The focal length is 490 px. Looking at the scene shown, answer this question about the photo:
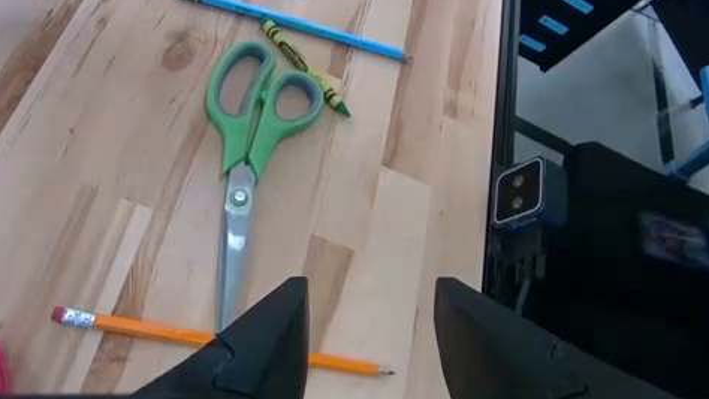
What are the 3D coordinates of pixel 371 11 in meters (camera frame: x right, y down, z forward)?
(0.014, -0.156, 0.409)

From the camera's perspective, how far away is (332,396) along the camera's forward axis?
27.5cm

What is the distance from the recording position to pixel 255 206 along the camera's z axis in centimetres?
30.0

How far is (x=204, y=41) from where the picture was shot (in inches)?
12.95

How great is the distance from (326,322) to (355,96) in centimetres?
17.1

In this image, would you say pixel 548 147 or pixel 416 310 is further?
pixel 548 147

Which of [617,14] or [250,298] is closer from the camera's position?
[250,298]

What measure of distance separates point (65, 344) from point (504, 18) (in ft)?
1.51

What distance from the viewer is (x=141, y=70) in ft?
0.99

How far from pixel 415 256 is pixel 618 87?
7.406 feet

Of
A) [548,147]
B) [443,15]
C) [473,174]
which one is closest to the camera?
[473,174]

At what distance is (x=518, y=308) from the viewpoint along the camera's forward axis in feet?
1.10

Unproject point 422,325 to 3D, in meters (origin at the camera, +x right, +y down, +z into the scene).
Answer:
(0.045, 0.083, 0.319)

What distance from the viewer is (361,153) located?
35.0cm

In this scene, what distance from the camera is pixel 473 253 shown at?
0.36 meters

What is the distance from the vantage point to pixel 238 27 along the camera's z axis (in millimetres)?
345

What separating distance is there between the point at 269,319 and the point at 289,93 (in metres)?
0.28

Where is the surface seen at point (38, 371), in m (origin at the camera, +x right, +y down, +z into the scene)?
(-0.151, 0.082, 0.220)

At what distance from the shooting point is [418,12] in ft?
1.42

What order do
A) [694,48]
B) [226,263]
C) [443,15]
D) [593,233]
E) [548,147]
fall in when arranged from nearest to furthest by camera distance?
[226,263]
[443,15]
[593,233]
[548,147]
[694,48]

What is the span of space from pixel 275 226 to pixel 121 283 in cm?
9.4

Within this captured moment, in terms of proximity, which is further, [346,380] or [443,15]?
[443,15]

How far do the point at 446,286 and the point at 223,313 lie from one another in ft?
0.64
